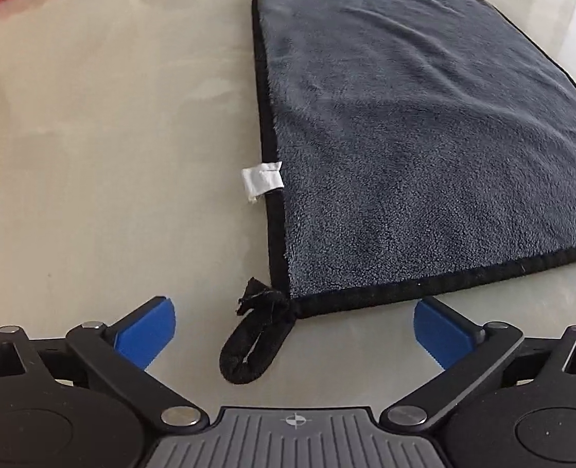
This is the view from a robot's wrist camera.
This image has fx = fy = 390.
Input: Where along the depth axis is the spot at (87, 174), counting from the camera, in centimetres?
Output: 20.6 cm from the camera.
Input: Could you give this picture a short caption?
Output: Dark cloth with a corner loop on a pale surface
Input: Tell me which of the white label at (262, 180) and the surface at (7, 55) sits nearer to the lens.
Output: the white label at (262, 180)
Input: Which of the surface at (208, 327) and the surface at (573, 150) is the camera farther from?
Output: The surface at (573, 150), by depth.
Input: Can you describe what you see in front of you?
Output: A dark grey-blue cloth with a black border lies spread out on a pale, smooth surface. A small white tag sticks out from its left edge, and a black loop is attached at the near corner. My two blue-tipped gripper fingers are open at the bottom of the view.
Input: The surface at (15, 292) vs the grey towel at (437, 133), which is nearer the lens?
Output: the surface at (15, 292)
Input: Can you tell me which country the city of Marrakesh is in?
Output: Marrakesh is in Morocco.
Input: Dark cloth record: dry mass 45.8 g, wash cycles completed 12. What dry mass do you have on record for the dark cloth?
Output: 45.8 g
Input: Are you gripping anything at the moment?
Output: No, nothing
